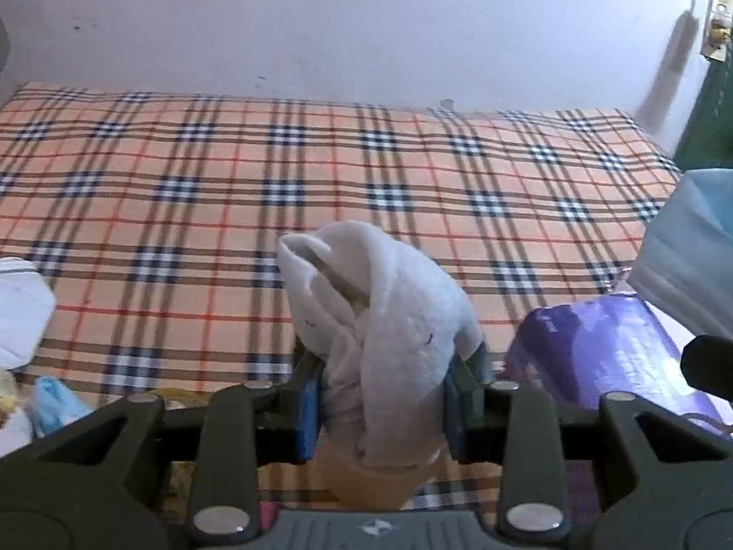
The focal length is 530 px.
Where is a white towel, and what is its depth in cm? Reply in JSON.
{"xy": [376, 308], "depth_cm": 12.4}
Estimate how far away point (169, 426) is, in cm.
8.7
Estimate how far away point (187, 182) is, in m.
0.465
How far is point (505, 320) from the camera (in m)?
0.401
